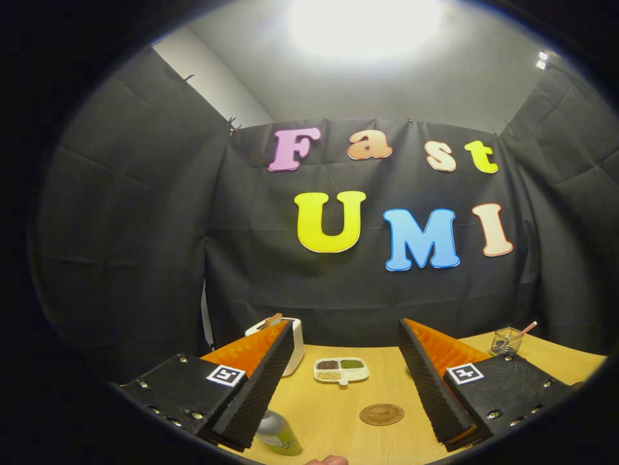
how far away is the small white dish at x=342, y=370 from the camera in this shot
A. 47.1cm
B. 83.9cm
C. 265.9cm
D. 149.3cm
A
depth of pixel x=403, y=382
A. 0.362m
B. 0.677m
A
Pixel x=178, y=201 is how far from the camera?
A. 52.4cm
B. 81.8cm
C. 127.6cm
B
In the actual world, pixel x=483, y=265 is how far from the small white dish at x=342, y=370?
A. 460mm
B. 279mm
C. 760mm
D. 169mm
C
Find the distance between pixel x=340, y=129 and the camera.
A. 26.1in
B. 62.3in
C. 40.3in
C
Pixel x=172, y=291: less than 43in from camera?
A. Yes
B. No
A
